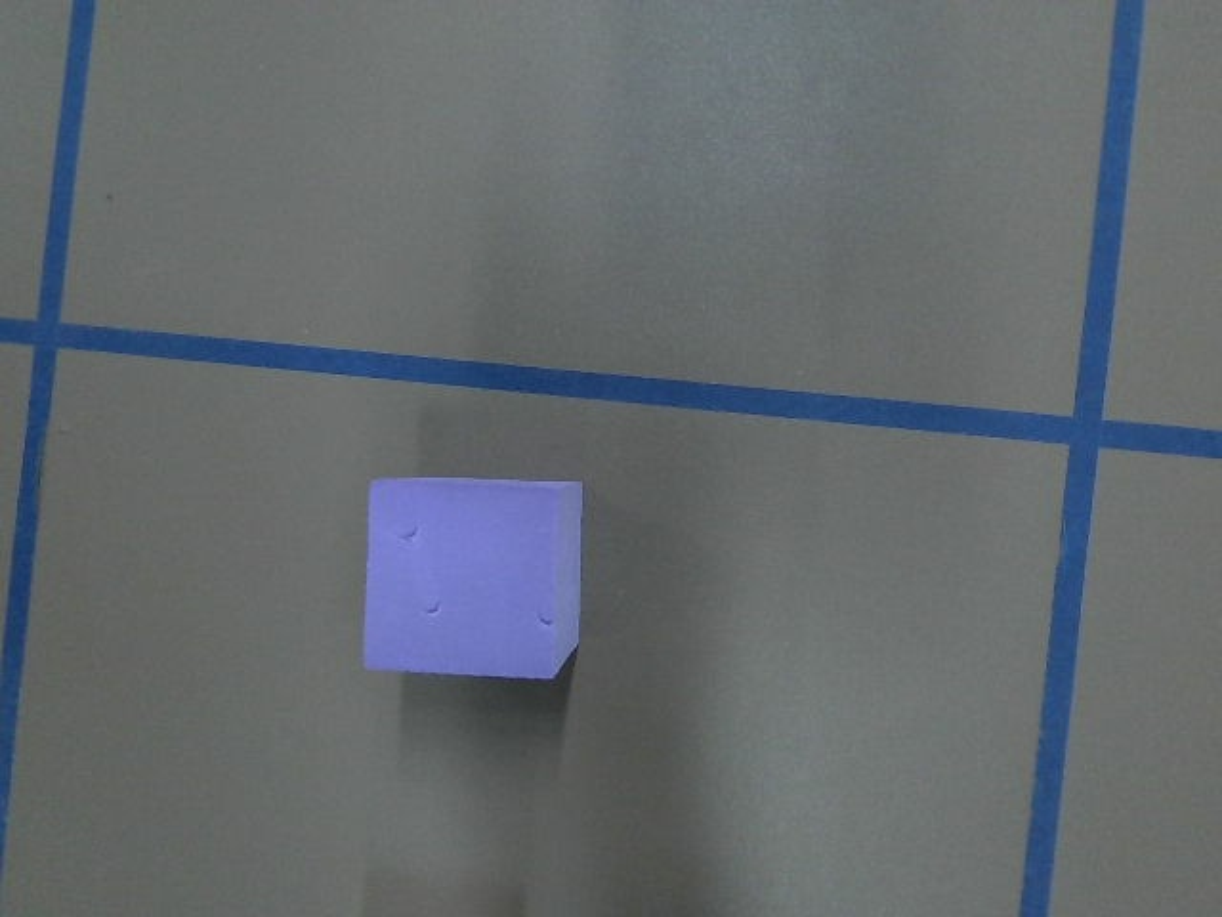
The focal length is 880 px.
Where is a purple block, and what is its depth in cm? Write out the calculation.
Location: (472, 581)
Edge pixels: (470, 674), (476, 481)
Size in pixels = sqrt((476 - 470)^2 + (674 - 481)^2) = 193 px
Physical size ≈ 6.1 cm
Distance = focal length * physical size / size in pixels = 880 * 6.1 / 193 = 27.8 cm
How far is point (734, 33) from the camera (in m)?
0.334
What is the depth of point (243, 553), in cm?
35.0
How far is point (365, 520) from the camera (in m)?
0.346
